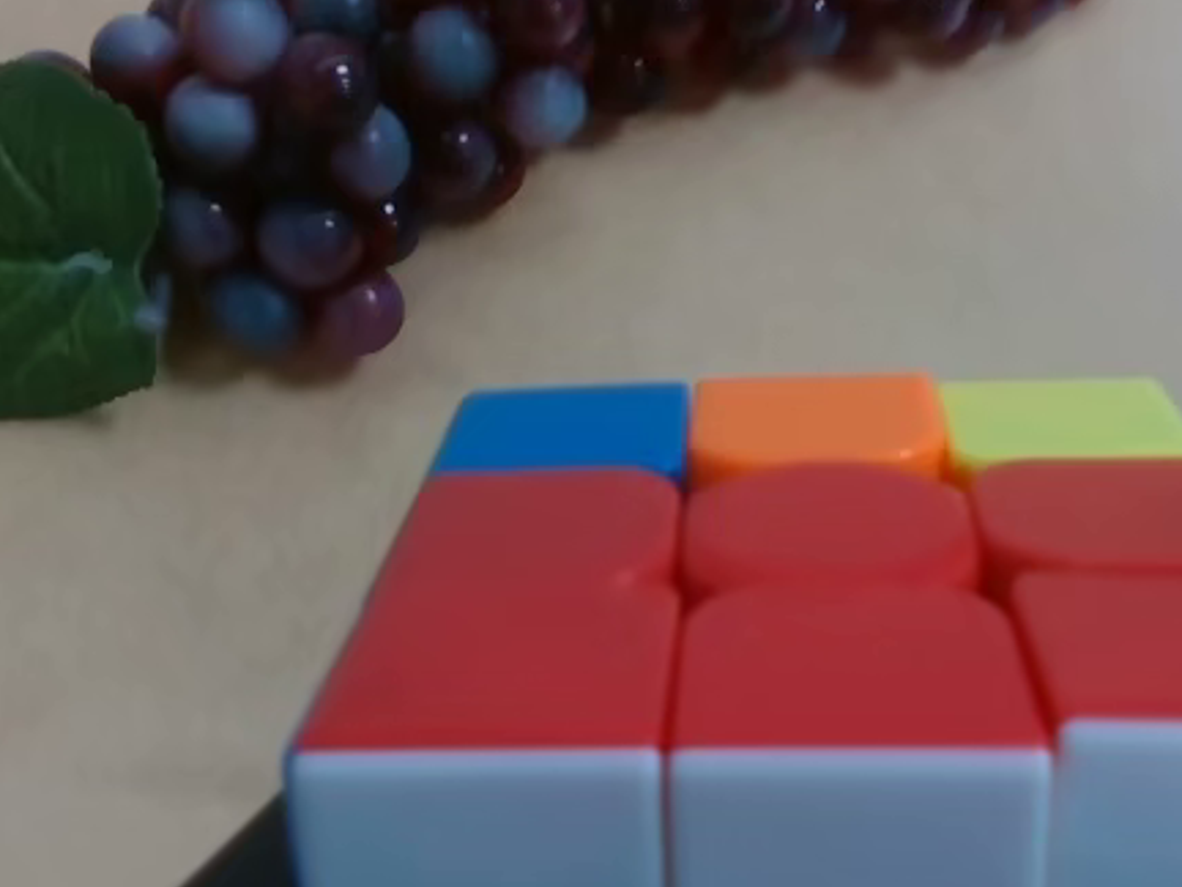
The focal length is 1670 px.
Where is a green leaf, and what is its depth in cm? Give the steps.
Position in the image: (15, 247)
Endpoints: (27, 58), (27, 417)
Apparent size = 417 − 58 = 359 px
Real size ≈ 6.5 cm
Distance = focal length × real size / apparent size = 1670 × 6.5 / 359 = 30.2 cm
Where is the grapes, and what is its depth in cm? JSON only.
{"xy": [606, 12], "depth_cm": 35.2}
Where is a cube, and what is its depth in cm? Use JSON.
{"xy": [855, 721], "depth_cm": 8.1}
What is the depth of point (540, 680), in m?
0.08
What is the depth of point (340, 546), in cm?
31.9
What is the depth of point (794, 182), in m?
0.38
